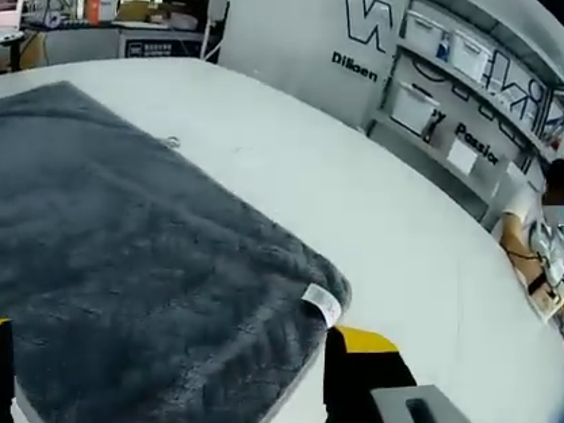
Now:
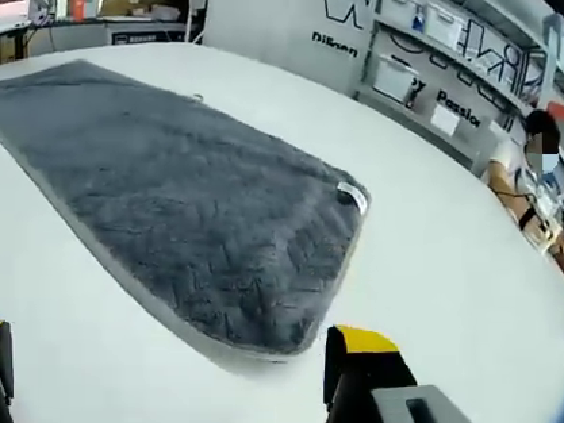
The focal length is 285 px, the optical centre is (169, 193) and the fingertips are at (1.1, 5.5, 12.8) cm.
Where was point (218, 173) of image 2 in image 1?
[158, 267]
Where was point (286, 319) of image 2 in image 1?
out of view
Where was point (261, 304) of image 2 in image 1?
out of view
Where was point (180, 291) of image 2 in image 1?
[63, 420]
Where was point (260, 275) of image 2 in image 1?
out of view
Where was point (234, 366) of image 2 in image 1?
out of view
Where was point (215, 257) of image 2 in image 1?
[110, 392]
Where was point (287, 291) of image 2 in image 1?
out of view
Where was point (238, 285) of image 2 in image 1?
out of view
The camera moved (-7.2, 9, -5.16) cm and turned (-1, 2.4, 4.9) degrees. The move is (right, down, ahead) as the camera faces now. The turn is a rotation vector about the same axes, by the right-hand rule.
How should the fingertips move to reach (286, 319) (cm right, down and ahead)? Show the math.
Match in image 1: out of view, so can't triangulate
Depth by eye ≈ 17.0 cm
Right of the camera ≈ 8.0 cm
Down from the camera ≈ 8.6 cm
Offset = (right, down, depth) - fingertips = (8.0, 8.6, 17.0) - (1.1, 5.5, 12.8) = (6.9, 3.1, 4.2) cm
Is that point where the fingertips would close? no
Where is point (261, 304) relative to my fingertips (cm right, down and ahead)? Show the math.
Match in image 1: out of view, so can't triangulate
Depth by eye ≈ 18.0 cm
Right of the camera ≈ 6.4 cm
Down from the camera ≈ 7.7 cm
Offset = (right, down, depth) - fingertips = (6.4, 7.7, 18.0) - (1.1, 5.5, 12.8) = (5.3, 2.2, 5.2) cm
Is that point where the fingertips would close? no
